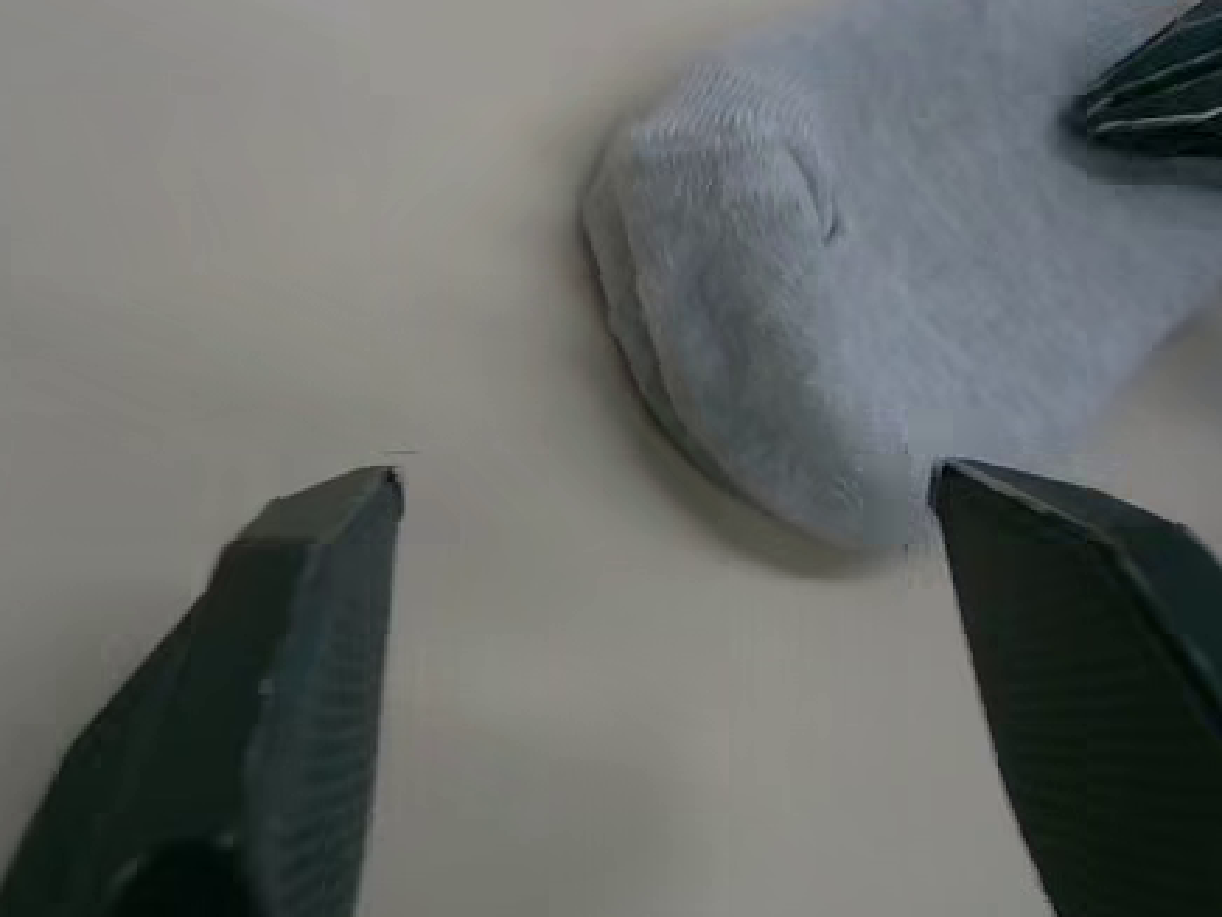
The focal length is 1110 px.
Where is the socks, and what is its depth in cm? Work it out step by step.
Position in the image: (915, 301)
Opposite edges: (800, 13), (1063, 451)
Size in pixels = sqrt((1063 - 800)**2 + (451 - 13)**2) = 511 px
Actual size ~ 7.2 cm
Distance from the camera = focal length * actual size / size in pixels = 1110 * 7.2 / 511 = 15.6 cm
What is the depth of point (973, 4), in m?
0.18
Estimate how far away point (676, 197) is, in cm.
13.0
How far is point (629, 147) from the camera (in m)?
0.13
